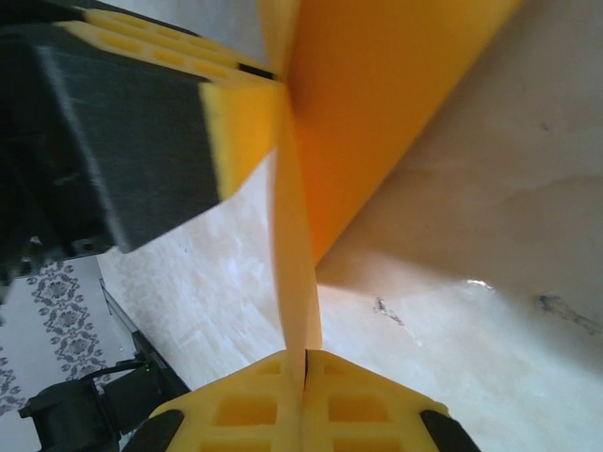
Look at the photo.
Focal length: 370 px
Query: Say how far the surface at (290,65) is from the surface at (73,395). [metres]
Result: 0.425
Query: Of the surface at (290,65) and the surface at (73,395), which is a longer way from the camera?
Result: surface at (73,395)
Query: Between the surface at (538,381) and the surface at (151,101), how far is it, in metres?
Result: 0.116
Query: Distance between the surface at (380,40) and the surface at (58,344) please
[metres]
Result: 0.766
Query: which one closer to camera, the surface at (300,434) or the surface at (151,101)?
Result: surface at (300,434)
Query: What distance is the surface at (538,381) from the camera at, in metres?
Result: 0.093
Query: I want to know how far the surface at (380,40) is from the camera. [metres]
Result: 0.095
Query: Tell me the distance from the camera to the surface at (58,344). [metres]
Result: 0.656
